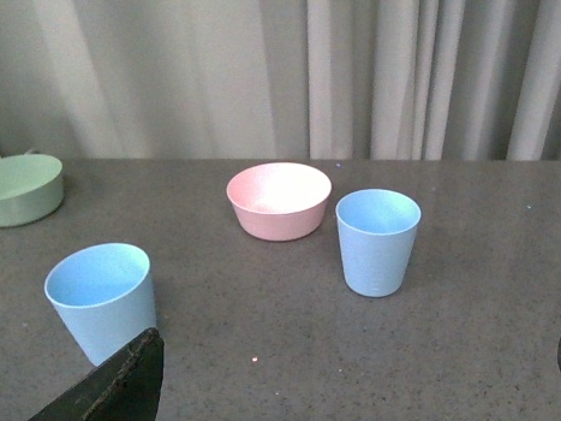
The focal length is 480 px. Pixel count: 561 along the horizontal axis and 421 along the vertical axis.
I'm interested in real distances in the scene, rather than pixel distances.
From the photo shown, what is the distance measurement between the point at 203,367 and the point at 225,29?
44.3 centimetres

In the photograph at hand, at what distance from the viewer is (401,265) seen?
0.434m

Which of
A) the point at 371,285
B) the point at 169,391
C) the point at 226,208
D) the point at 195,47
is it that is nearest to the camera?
the point at 169,391

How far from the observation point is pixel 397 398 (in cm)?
35.2

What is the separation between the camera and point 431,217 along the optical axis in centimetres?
57.3

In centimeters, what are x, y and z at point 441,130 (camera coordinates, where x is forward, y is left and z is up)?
(66.9, -22.9, 11.4)

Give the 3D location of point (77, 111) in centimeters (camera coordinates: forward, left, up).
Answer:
(73.2, 29.6, 14.5)

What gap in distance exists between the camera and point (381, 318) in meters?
0.427

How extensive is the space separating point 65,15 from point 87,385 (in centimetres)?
68.2

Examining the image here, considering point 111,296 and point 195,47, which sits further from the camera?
point 195,47

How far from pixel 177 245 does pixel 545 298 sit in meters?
0.389

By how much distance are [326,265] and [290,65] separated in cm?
30.0

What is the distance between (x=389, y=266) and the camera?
0.426 metres

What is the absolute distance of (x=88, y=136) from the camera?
2.478ft

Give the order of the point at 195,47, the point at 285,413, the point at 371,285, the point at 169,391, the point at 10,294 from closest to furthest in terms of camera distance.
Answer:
the point at 285,413 → the point at 169,391 → the point at 371,285 → the point at 10,294 → the point at 195,47

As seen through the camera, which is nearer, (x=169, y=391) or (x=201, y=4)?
(x=169, y=391)

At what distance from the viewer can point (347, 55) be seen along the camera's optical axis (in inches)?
25.11

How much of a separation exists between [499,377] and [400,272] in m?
0.125

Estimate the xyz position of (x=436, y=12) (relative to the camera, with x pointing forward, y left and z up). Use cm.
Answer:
(57.9, -19.1, 24.2)

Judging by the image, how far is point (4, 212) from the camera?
1.922 ft

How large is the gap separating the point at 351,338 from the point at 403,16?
1.314 feet

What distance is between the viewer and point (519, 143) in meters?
0.683

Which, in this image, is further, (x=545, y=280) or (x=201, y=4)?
(x=201, y=4)
